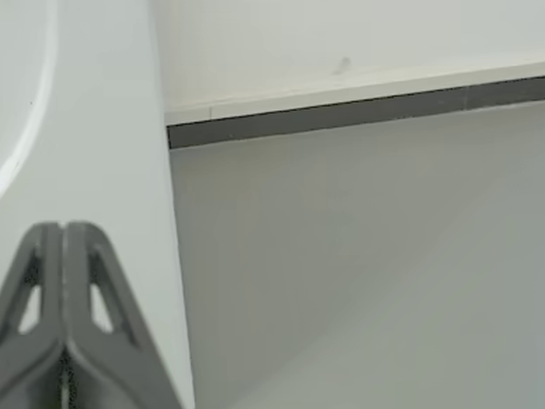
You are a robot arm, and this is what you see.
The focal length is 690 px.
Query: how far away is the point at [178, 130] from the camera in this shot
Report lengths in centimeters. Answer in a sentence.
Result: The point at [178, 130] appears at a camera distance of 117.5 cm.
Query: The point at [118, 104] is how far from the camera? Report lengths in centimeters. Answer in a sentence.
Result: Relative to the camera, the point at [118, 104] sits at a depth of 48.8 cm.
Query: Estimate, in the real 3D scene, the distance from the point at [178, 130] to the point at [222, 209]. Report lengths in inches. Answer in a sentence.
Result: Between the point at [178, 130] and the point at [222, 209], the distance is 8.1 in.
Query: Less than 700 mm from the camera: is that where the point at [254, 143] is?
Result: nope
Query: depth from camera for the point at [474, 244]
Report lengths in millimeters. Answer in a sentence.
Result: The point at [474, 244] sits 963 mm from the camera.
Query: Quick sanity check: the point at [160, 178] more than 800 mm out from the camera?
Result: nope
